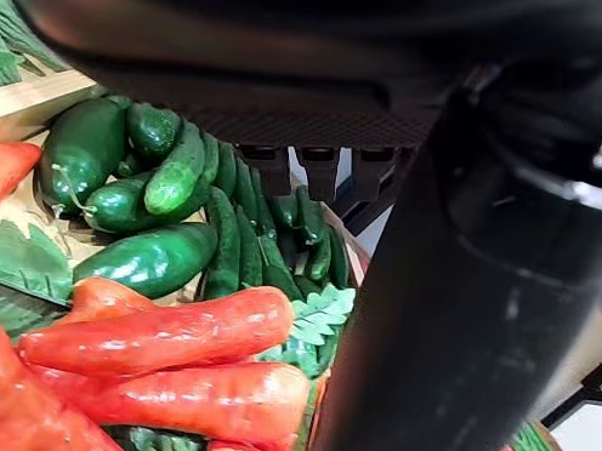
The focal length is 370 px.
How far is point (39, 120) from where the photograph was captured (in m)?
0.278

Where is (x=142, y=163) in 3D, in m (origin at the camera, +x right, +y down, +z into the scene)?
(-0.134, -0.053, 0.340)

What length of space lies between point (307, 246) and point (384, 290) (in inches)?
16.59

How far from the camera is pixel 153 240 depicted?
0.269 m

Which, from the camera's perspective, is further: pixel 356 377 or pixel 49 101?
pixel 49 101

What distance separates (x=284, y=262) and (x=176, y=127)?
0.611 ft

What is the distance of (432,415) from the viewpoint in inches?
2.38

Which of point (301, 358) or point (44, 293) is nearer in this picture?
point (44, 293)

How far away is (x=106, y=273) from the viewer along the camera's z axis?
0.235 metres

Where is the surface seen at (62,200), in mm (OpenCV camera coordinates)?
(-153, -15, 263)

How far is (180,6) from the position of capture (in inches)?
1.91

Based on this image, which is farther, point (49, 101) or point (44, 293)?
point (49, 101)

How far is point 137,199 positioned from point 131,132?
0.088 meters

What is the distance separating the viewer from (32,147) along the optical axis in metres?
0.269

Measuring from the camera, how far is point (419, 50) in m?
0.048

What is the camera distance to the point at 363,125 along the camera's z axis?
74mm

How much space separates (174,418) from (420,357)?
137 mm

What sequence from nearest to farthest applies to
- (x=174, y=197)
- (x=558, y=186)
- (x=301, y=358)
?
(x=558, y=186), (x=301, y=358), (x=174, y=197)

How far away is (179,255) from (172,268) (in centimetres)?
1.1

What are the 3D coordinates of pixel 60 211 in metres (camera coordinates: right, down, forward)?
(-0.154, -0.008, 0.262)

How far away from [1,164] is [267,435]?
0.212 metres

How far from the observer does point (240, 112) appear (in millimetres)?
73

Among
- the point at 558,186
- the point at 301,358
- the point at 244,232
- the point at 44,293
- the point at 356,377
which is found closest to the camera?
the point at 558,186
